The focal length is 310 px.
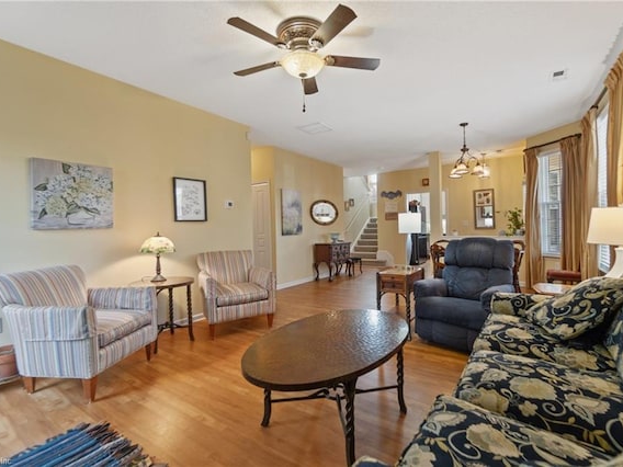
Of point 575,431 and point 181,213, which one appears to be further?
point 181,213

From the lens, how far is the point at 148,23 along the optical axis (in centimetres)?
235

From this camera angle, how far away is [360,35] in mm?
2453

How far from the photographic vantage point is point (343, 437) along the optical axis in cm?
174

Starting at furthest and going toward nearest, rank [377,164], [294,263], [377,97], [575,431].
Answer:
[377,164] → [294,263] → [377,97] → [575,431]

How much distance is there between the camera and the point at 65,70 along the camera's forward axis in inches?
117

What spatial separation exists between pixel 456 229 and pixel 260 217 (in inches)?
185

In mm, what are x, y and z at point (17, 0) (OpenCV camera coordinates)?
(-1948, -1547, 2163)

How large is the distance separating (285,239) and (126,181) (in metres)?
3.19

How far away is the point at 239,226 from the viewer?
15.3ft

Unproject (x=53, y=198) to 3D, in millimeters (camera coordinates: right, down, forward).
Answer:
(-2286, -307, 2880)

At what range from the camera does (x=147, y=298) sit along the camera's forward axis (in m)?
2.80

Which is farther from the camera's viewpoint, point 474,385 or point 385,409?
point 385,409

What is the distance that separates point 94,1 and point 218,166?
2322mm

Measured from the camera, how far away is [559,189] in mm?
4710

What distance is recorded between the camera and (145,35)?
2.49 metres

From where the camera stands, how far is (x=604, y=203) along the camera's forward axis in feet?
11.0

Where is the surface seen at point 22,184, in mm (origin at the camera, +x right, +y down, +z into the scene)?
(-2414, -409, 2729)

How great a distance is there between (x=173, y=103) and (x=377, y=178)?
6.09m

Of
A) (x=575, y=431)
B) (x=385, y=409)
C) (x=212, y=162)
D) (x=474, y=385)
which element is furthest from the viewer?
(x=212, y=162)

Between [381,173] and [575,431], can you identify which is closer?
[575,431]

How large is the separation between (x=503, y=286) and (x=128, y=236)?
3771 millimetres

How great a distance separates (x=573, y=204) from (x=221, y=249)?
199 inches
